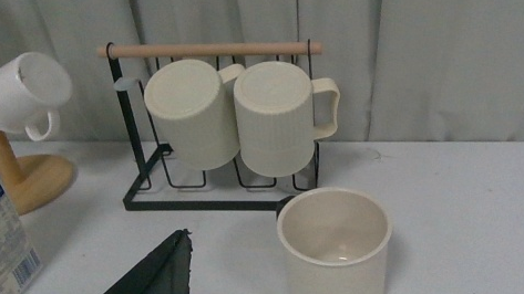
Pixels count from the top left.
Measured sideways from the fingers, the position of the white mug at [274, 92] is 5.0 cm left.
The straight-line distance between the gripper tips and the cup at [335, 230] is 33.0 cm.
